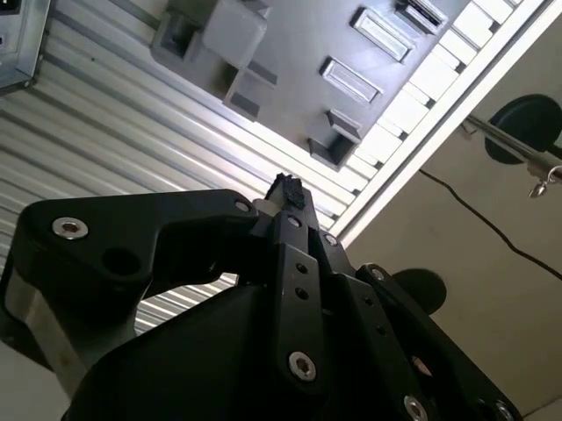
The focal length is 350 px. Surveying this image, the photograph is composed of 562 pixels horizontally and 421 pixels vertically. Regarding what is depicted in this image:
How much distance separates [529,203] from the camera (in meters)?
1.312

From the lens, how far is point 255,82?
1.064ft

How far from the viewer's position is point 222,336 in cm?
7.0

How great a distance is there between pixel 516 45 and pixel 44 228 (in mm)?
389

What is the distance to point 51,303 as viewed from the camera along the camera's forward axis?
66 millimetres

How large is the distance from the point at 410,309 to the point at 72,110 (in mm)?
370

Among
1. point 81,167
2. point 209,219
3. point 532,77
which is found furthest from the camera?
point 532,77

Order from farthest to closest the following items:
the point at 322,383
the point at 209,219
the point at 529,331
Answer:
the point at 529,331 → the point at 209,219 → the point at 322,383

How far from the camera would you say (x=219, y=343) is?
2.66 inches

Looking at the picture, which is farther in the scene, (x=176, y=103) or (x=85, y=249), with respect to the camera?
(x=176, y=103)

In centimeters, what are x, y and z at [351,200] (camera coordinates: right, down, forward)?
(8.3, -1.1, 40.1)

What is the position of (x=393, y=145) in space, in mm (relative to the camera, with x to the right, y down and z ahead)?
(120, -68, 365)

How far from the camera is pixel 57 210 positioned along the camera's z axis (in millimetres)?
71

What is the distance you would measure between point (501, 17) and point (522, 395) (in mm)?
2464

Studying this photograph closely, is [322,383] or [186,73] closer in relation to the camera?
[322,383]

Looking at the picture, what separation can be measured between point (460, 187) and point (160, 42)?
4.110 feet

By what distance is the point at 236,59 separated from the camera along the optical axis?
0.188m

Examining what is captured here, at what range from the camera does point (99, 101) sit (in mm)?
342

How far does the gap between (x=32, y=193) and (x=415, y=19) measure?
1.426ft

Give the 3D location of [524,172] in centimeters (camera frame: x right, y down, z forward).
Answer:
(88.3, -13.6, 124.1)

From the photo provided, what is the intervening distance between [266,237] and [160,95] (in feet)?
0.925

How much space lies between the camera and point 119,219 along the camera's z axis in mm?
78
